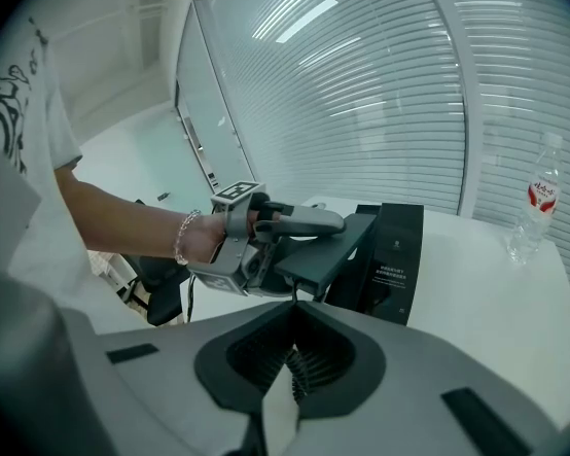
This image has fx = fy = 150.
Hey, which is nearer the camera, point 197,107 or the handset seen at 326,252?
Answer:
the handset seen at 326,252
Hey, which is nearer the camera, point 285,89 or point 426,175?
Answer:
point 426,175
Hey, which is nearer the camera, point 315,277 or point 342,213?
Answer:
point 315,277
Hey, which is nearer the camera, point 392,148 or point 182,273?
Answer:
point 392,148
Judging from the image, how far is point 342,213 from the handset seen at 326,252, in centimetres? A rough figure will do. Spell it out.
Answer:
thirty-four centimetres
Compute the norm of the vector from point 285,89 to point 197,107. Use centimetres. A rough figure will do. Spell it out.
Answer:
one hundred twenty-seven centimetres
